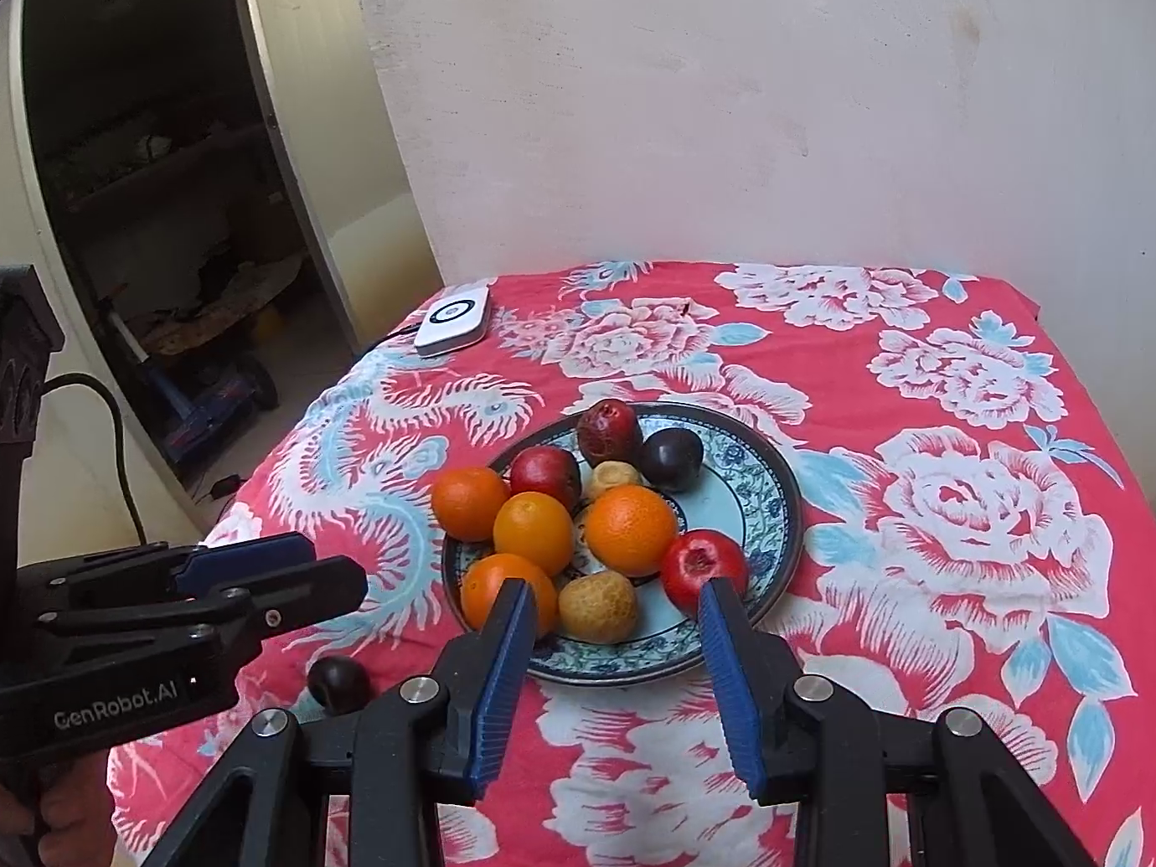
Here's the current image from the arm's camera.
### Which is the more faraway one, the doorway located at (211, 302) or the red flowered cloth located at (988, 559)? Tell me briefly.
the doorway

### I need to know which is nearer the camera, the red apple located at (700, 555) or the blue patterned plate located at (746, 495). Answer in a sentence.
The nearer one is the red apple.

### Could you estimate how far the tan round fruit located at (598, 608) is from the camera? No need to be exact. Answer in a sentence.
I'd say 0.16 m.

